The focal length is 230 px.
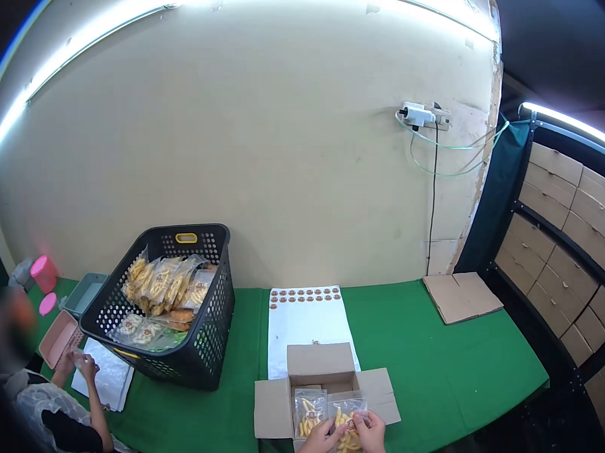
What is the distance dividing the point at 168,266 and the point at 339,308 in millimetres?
708

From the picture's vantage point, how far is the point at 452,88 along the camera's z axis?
0.606 m

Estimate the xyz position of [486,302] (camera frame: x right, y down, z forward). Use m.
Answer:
(0.942, 0.398, 0.873)

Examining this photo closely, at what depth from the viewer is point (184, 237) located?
34.37 inches

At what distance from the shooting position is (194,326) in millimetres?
457

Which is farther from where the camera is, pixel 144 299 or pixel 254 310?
pixel 254 310

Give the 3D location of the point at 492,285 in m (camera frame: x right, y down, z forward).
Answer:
(1.038, 0.329, 0.927)

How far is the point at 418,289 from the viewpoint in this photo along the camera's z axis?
3.311 feet

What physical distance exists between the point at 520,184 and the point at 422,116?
692mm

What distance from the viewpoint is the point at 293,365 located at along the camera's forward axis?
1.885 feet

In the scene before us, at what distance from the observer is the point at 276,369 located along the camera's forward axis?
68.1 centimetres

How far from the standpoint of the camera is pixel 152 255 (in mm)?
832

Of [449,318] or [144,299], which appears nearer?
[144,299]

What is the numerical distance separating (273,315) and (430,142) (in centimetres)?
89.8

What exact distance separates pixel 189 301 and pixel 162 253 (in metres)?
0.341

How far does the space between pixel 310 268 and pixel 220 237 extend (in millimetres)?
405

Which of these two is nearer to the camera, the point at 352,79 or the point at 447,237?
the point at 352,79

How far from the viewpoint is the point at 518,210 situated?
2.608ft

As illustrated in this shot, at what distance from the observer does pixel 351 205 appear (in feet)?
2.818

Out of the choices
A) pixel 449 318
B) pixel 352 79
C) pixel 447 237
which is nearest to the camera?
pixel 352 79

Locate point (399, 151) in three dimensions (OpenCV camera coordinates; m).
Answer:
(0.340, -0.269, 0.744)

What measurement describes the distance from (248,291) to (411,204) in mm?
794

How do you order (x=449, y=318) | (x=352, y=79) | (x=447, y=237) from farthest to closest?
(x=447, y=237) → (x=449, y=318) → (x=352, y=79)
